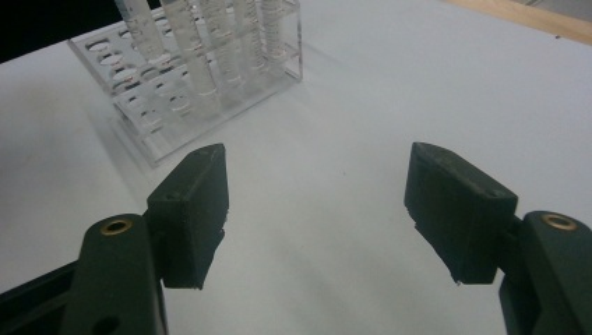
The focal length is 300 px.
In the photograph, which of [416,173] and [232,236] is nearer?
[416,173]

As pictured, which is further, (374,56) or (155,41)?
(374,56)

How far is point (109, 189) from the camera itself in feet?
0.721

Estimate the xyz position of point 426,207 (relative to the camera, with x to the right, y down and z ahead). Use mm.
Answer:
(39, 12, 89)

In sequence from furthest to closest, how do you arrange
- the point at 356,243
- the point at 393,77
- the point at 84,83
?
1. the point at 84,83
2. the point at 393,77
3. the point at 356,243

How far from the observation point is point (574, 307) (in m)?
0.047

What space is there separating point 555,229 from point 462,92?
0.234m

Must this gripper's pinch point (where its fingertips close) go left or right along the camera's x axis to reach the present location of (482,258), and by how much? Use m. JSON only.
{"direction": "right", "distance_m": 0.037}

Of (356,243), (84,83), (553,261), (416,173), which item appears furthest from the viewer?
(84,83)

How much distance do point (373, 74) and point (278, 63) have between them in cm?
9.2

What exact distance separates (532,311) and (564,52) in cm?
34.3

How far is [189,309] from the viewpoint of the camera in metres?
0.166

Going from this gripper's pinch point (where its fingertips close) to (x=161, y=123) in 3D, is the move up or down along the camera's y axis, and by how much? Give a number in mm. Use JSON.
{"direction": "up", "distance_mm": 38}

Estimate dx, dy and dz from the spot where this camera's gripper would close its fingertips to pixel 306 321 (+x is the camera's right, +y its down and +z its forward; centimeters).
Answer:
(-0.3, 7.4, 4.6)

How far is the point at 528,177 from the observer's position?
0.205 meters

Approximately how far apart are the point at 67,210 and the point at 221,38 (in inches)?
6.36

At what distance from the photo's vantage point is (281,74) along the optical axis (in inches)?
10.88

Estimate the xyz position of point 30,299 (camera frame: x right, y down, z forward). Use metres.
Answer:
(-0.054, 0.027, 0.061)

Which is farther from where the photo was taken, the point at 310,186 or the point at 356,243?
the point at 310,186

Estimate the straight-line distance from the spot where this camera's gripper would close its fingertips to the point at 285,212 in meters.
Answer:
0.092

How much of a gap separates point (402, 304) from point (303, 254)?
0.197 feet

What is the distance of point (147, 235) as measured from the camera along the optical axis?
6.7 cm

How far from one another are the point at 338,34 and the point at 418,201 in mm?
291

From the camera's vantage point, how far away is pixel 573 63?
27.8cm

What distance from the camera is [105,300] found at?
0.169ft

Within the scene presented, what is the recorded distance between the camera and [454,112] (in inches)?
9.82

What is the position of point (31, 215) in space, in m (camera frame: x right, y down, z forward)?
(-0.183, 0.034, 0.209)
